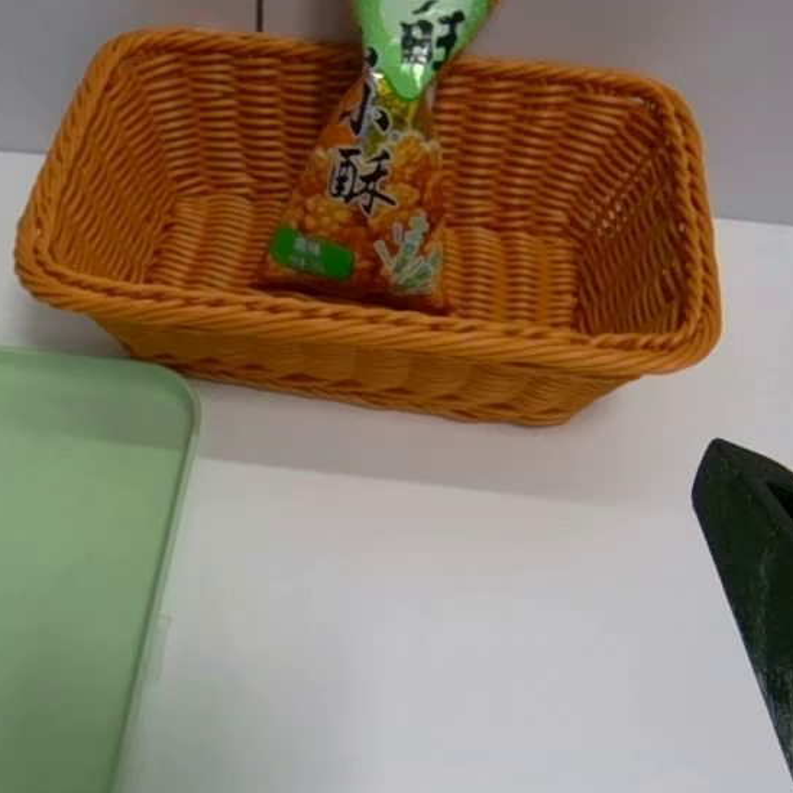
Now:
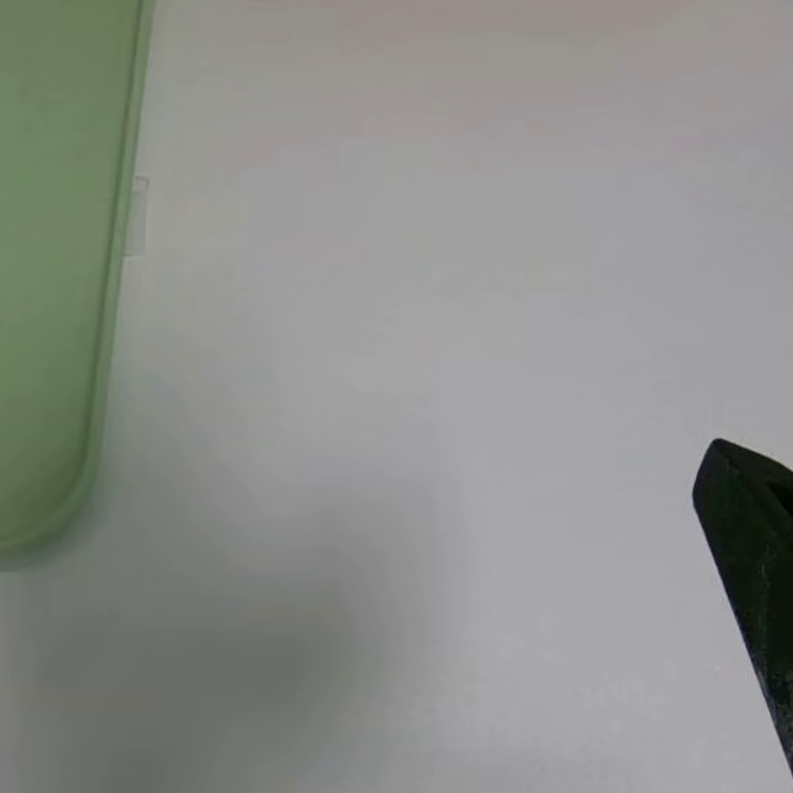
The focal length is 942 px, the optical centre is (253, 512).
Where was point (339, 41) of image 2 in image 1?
[335, 519]
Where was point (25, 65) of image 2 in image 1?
[80, 509]
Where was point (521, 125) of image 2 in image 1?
[478, 605]
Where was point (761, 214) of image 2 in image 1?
[670, 703]
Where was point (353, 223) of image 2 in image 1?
[338, 674]
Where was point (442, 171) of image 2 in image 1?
[412, 638]
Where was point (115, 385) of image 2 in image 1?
out of view
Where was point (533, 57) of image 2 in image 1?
[488, 550]
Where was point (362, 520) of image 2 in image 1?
out of view
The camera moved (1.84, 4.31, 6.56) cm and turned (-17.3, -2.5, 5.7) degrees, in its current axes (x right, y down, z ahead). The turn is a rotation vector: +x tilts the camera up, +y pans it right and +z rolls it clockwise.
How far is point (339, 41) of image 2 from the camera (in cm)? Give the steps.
Same point in image 1: (335, 519)
Lens distortion: small
Without the rotation = (335, 519) rotated by (17.3, 2.5, -5.7) degrees = (367, 215)
Parallax in y = 215 − 41 = 174 px
Pixels from centre = 215 − 512 = -297 px
Depth = (focal length × move down − pixels from centre × move ahead) / parallax = (942 × 4.31 − (-297) × 6.56) / 174 = (4060.02 − (-1948.32)) / 174 = 6008.34 / 174 = 34.5 cm
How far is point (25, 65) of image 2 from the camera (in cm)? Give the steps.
Same point in image 1: (80, 509)
Lens distortion: small
Without the rotation = (80, 509) rotated by (17.3, 2.5, -5.7) degrees = (102, 233)
Parallax in y = 233 − 65 = 168 px
Pixels from centre = 233 − 512 = -279 px
Depth = (focal length × move down − pixels from centre × move ahead) / parallax = (942 × 4.31 − (-279) × 6.56) / 168 = (4060.02 − (-1830.24)) / 168 = 5890.26 / 168 = 35.1 cm
